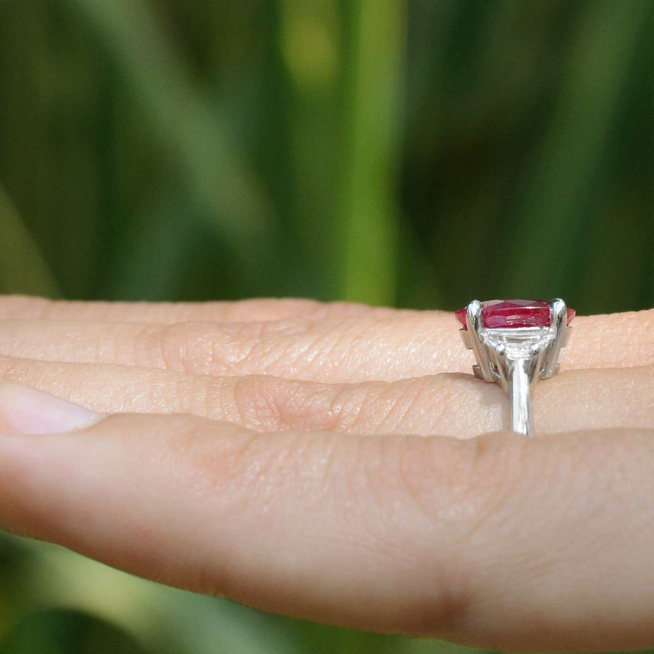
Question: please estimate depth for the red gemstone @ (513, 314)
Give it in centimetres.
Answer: Around 14.2cm

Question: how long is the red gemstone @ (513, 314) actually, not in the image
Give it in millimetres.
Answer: Around 10mm

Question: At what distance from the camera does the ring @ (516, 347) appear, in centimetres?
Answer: Around 14.1cm

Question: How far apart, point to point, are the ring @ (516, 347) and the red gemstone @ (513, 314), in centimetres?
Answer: Around 0.3cm

